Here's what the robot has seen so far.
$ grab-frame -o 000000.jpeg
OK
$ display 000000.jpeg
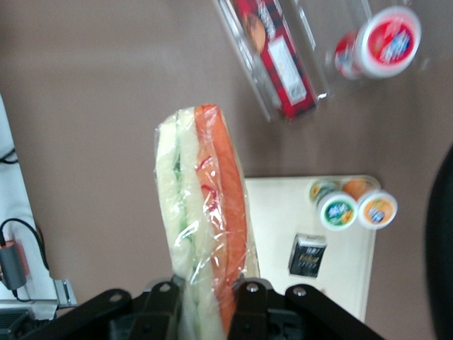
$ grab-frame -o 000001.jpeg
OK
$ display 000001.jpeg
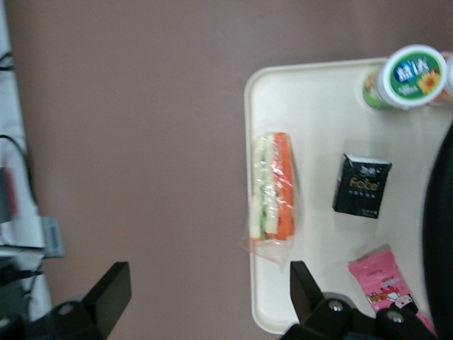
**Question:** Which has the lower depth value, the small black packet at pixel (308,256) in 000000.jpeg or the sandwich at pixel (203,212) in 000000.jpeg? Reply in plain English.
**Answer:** Comparing the small black packet at pixel (308,256) in 000000.jpeg and the sandwich at pixel (203,212) in 000000.jpeg, the smaller distance from the camera belongs to the sandwich.

